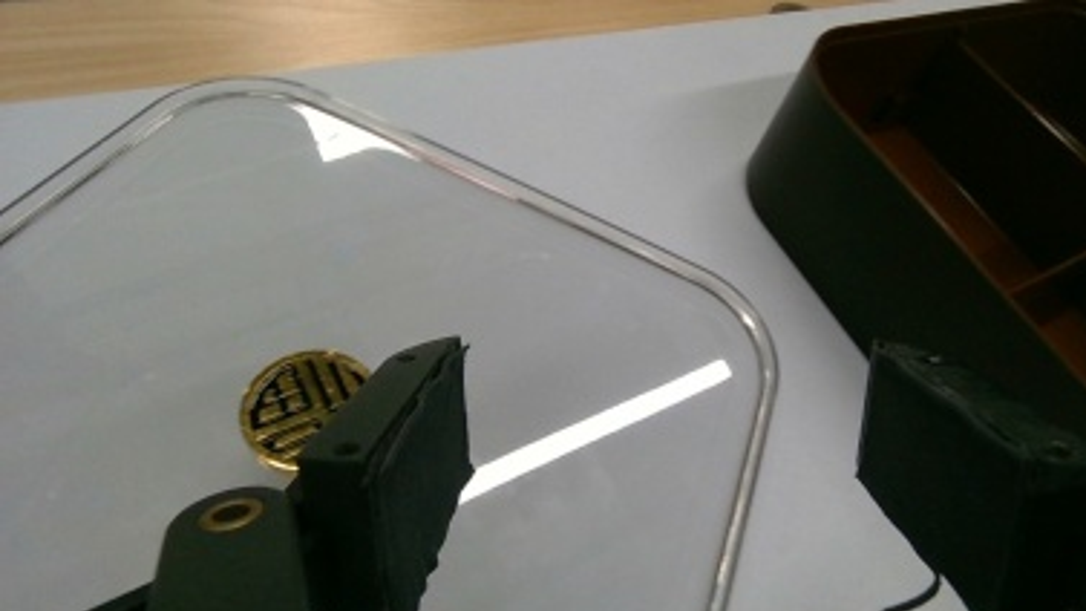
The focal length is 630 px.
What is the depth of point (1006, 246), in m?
0.31
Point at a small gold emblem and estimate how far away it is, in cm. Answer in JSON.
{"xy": [312, 381], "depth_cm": 16.3}
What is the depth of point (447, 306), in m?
0.22
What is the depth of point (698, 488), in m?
0.21
